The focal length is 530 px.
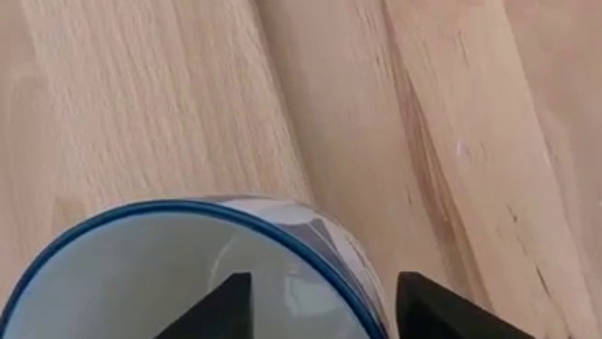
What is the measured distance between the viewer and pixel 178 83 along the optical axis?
0.696ft

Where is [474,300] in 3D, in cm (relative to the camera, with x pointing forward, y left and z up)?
(23.2, -7.5, -5.7)

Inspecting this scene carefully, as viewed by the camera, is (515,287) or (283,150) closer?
(283,150)

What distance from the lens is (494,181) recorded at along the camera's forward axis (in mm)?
230

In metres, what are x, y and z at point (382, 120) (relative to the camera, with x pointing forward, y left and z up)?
(0.238, -0.035, 0.021)

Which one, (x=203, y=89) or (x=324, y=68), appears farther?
(x=324, y=68)

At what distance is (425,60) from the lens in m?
0.235

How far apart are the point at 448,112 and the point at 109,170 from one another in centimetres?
14.4

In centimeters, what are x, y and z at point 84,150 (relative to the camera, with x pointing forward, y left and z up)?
(21.9, 9.0, 0.8)

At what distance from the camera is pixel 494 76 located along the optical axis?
0.230 metres

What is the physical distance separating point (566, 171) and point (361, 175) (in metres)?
0.085

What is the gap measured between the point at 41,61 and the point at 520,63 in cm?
19.9

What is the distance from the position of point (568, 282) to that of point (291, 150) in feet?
0.424

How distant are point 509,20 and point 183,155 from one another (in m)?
0.145

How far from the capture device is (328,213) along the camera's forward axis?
24.1cm

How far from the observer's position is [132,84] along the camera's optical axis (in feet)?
0.706

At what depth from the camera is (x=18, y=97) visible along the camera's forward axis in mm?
222

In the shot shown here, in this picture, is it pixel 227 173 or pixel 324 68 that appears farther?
pixel 324 68

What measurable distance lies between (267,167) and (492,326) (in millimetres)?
137

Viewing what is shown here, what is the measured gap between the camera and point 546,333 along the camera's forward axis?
0.743 feet

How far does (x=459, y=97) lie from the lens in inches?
9.14
